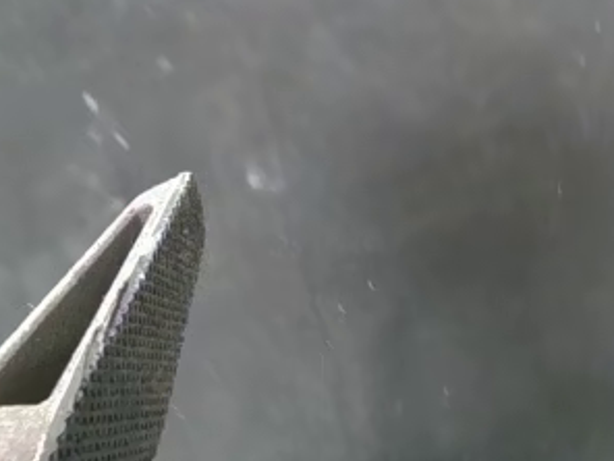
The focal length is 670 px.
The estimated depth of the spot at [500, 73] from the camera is 346 millimeters.
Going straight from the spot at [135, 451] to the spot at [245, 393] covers 224 millimeters.
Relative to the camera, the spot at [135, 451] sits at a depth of 96 millimeters.
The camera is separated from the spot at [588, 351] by 299 millimeters.
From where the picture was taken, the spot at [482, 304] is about 311 millimeters away.
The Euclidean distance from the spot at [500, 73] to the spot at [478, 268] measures 109 millimeters.
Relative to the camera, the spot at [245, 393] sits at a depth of 316 millimeters.
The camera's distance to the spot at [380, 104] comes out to 349 millimeters.
